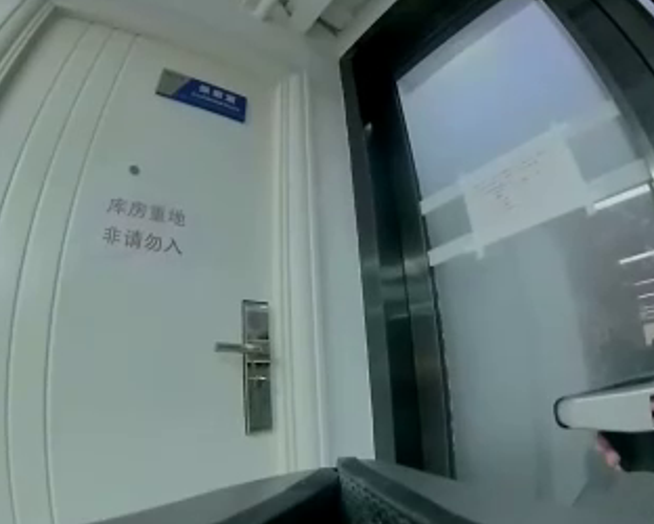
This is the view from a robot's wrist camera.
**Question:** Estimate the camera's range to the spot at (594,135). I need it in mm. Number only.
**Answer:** 692

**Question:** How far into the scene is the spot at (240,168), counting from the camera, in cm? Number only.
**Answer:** 96.6

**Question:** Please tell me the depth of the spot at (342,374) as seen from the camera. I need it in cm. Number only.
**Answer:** 88.0

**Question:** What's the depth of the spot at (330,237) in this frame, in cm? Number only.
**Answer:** 105.5

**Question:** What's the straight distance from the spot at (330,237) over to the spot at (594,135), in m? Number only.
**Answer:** 0.848

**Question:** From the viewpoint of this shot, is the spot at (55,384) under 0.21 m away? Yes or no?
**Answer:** No

